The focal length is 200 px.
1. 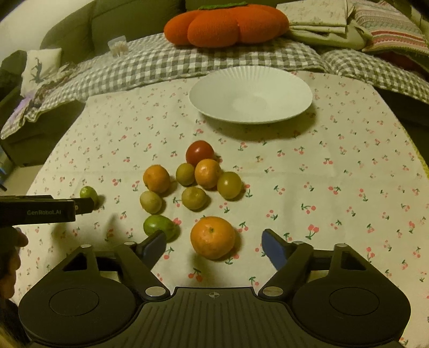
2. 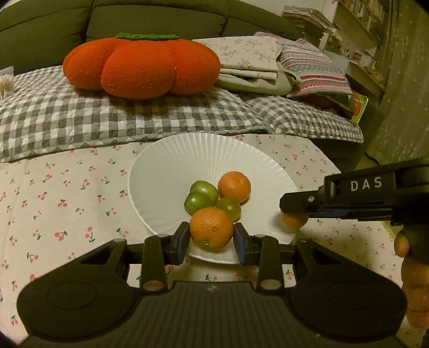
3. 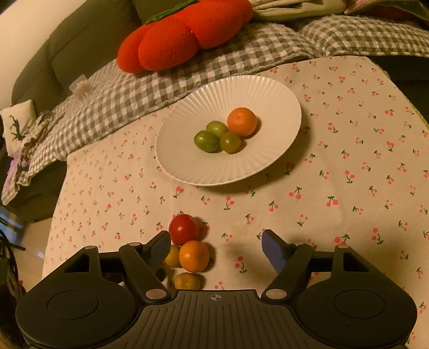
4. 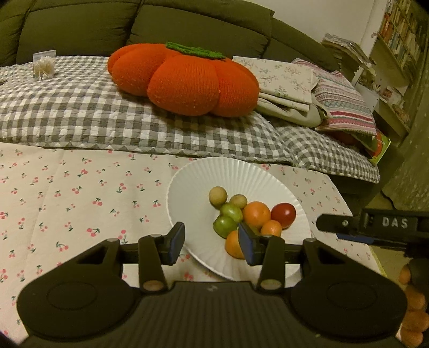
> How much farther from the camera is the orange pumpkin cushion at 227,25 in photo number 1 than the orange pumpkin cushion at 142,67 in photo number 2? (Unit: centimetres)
8.9
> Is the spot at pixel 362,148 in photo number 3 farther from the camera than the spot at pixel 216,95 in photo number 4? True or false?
False.
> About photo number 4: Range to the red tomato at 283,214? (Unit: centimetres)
26.6
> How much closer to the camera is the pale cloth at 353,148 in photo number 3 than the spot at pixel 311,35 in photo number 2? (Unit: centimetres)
66.4
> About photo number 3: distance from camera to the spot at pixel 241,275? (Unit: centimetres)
19.5
